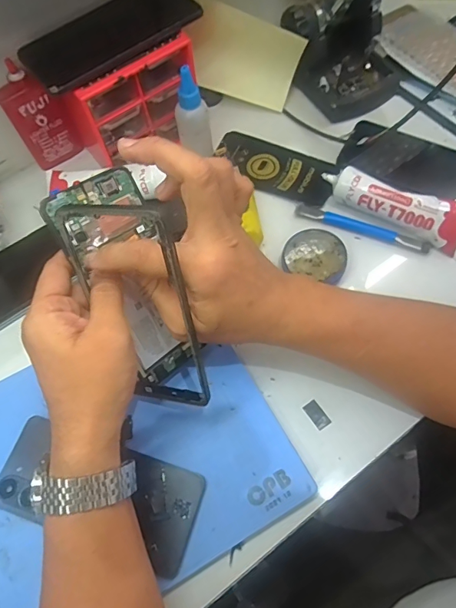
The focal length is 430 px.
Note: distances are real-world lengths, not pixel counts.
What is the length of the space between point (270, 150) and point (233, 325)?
0.954 feet

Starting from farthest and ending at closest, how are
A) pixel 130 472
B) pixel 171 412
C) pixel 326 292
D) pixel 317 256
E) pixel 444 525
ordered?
pixel 444 525 → pixel 317 256 → pixel 171 412 → pixel 326 292 → pixel 130 472

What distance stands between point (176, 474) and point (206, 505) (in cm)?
3.4

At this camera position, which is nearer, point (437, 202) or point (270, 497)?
point (270, 497)

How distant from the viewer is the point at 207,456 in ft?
1.163

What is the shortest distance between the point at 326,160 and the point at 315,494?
13.83 inches

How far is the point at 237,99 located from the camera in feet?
1.739

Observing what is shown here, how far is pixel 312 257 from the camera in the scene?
43.6 cm

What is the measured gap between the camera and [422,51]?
0.529 meters

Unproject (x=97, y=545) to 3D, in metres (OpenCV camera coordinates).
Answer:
(-0.080, 0.149, 0.266)

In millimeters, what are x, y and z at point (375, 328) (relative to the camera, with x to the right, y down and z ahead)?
(109, 18, 316)

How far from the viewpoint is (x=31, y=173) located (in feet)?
1.687

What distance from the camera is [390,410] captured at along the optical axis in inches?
14.63

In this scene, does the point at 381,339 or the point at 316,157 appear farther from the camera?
the point at 316,157

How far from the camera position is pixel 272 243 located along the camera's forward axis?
1.486 ft

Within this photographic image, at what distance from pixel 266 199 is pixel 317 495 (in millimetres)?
300

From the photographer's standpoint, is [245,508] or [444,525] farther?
[444,525]

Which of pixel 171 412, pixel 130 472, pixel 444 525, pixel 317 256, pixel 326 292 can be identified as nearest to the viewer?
pixel 130 472

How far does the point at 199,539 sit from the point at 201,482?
0.040 metres

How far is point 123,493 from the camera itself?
28.7cm

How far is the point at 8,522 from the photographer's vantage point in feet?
1.131

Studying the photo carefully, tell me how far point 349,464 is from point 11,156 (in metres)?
0.478

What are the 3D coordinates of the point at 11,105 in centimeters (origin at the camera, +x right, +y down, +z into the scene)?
(-21.9, -20.1, 43.7)
